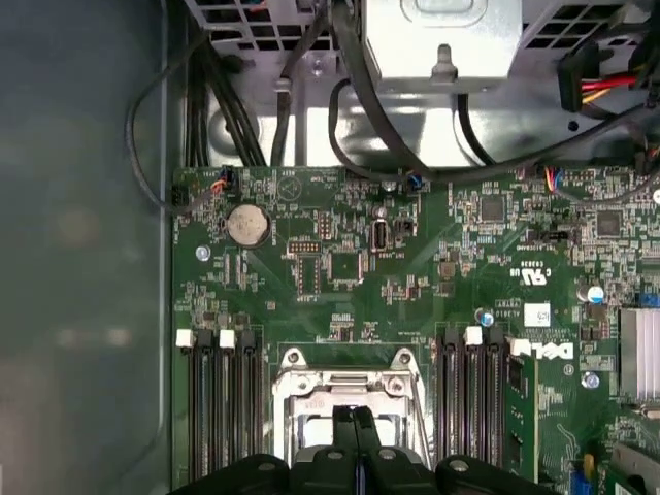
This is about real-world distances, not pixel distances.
measured distance the spot at pixel (39, 210) to the spot at pixel (107, 393) = 0.08 m
the spot at pixel (144, 75) depth from viewpoint = 0.18 m
viewer distance to the spot at pixel (518, 354) = 0.18 m
distance camera to the spot at pixel (433, 58) = 0.12 m
camera-to-spot at pixel (223, 447) distance = 0.20 m
range to the spot at pixel (107, 393) = 0.16 m
